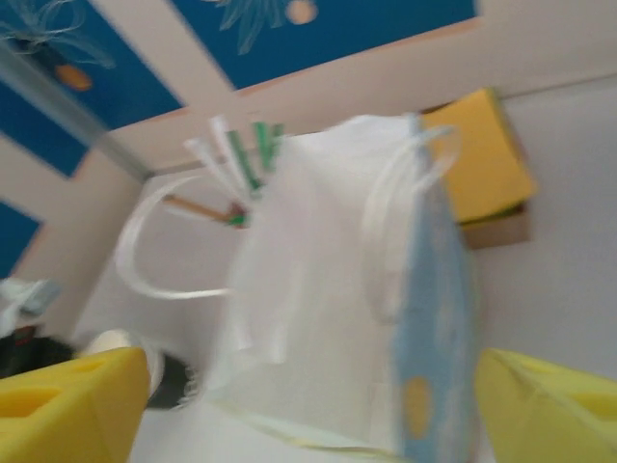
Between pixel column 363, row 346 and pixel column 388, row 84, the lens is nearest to pixel column 363, row 346.
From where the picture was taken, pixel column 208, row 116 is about 0.77 m away.
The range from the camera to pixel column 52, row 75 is 0.76 m.
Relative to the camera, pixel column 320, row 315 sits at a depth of 0.34 m.
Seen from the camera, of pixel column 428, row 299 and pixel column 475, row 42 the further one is pixel column 475, row 42.
